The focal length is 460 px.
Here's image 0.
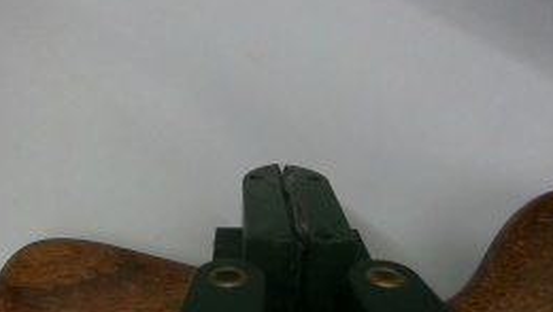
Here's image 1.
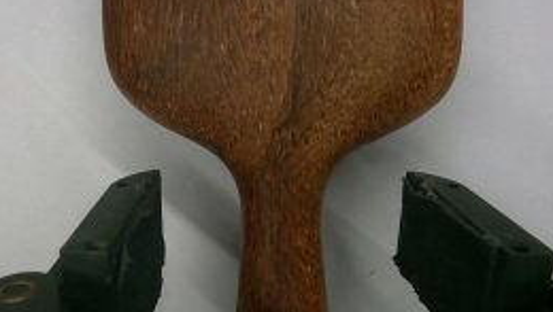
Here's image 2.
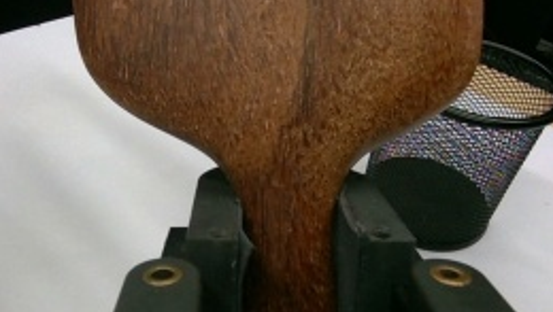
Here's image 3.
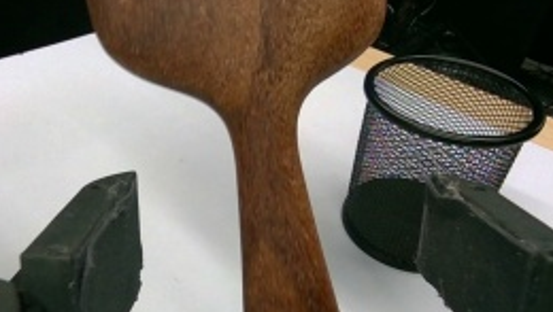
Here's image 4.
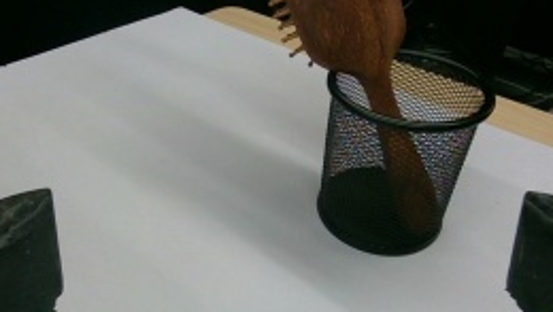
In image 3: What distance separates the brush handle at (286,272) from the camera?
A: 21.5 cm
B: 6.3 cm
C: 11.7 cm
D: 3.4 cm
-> C
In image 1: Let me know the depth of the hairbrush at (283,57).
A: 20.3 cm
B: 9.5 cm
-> B
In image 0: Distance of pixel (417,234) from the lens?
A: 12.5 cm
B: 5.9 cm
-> A
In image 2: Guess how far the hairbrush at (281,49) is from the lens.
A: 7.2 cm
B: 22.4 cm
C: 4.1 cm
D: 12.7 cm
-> A
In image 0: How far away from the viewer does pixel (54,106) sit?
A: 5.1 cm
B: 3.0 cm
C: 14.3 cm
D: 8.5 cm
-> C
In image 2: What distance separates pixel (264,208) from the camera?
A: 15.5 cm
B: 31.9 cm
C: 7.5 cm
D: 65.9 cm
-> C
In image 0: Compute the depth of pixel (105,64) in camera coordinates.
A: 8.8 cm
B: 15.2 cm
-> B
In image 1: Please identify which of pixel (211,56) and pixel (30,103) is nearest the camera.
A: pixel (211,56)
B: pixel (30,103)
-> A
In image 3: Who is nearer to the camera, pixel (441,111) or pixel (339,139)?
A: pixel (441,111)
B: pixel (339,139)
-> A
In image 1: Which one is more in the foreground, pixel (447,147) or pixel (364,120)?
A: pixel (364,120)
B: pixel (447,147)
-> A
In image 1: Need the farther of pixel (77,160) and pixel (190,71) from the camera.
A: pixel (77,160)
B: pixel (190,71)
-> A
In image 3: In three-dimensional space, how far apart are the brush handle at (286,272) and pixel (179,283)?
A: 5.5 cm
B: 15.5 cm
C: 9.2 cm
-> B
